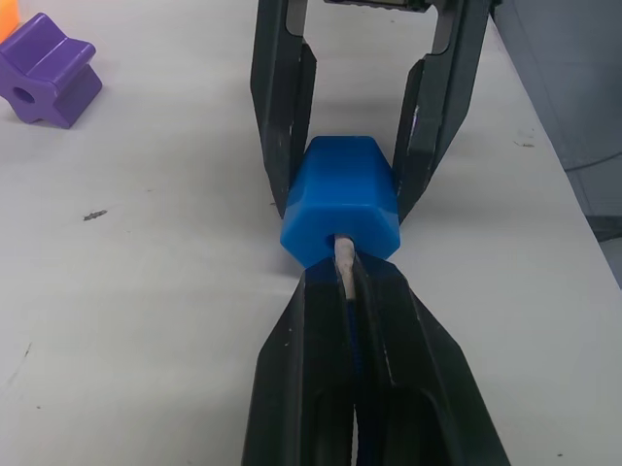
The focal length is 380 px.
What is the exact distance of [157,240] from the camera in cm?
11.9

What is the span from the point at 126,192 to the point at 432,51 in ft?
0.348

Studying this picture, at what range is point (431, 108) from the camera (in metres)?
0.099

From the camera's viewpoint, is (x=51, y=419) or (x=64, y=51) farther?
(x=64, y=51)

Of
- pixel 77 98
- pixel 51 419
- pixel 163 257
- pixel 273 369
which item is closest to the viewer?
pixel 273 369

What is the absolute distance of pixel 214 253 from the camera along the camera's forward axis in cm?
11.6

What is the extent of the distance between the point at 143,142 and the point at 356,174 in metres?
0.090

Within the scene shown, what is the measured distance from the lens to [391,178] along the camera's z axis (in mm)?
110

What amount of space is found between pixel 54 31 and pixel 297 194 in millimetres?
120

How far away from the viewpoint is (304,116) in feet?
0.366

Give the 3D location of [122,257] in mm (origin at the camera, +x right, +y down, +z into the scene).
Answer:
(-57, 8, 116)

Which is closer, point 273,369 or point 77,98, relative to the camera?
point 273,369

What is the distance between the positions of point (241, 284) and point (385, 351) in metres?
0.058

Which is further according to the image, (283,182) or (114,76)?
(114,76)

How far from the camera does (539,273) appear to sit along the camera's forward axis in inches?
4.44

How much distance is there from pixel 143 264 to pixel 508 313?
0.106 m

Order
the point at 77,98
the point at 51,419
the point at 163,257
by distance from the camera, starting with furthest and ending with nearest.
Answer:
the point at 77,98
the point at 163,257
the point at 51,419

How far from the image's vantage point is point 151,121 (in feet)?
0.499

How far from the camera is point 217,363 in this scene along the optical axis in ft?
0.320

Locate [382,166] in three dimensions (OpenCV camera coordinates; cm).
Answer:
(2.0, -1.8, 10.8)

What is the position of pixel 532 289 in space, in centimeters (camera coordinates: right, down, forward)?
(6.4, 1.7, 11.0)

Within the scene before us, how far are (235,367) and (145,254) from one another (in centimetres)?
4.6

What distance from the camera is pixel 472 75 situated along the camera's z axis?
9.8 cm
